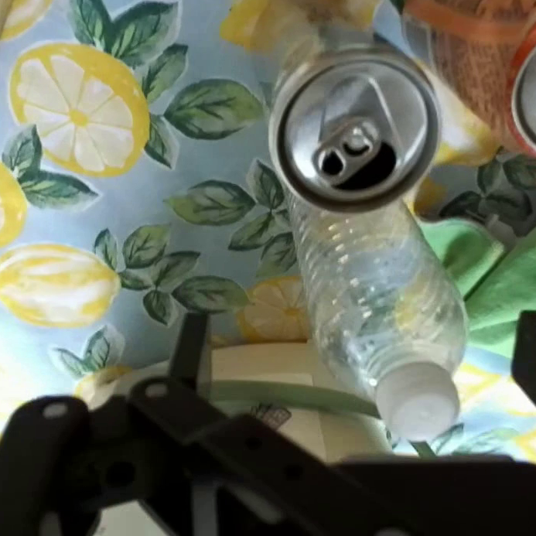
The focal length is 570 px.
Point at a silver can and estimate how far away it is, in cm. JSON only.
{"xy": [353, 115], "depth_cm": 17.9}
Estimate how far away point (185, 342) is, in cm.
13.3
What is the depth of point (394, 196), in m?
0.197
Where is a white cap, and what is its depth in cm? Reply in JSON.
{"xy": [415, 390], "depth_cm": 19.2}
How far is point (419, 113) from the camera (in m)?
0.182
